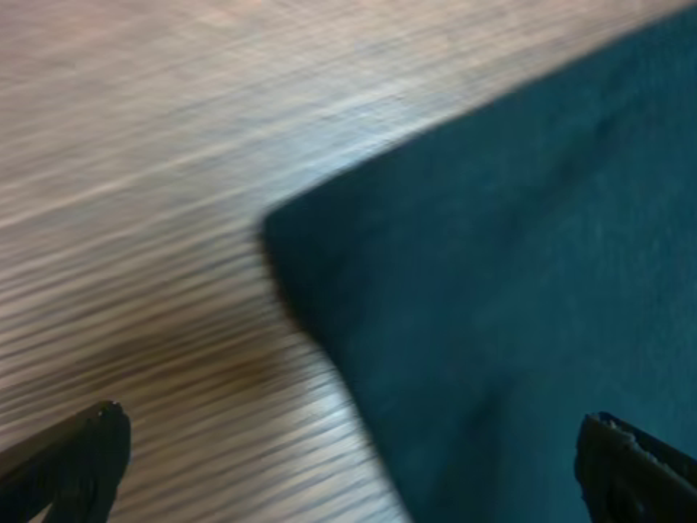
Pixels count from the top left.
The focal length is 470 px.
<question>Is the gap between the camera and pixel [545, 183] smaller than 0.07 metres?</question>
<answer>no</answer>
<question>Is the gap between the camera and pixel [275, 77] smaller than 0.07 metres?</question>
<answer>no</answer>
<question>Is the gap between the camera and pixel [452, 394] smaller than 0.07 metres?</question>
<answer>no</answer>
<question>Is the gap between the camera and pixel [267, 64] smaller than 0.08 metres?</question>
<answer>no</answer>
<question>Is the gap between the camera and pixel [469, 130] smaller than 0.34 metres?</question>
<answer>yes</answer>
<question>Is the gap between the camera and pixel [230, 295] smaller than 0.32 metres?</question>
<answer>yes</answer>
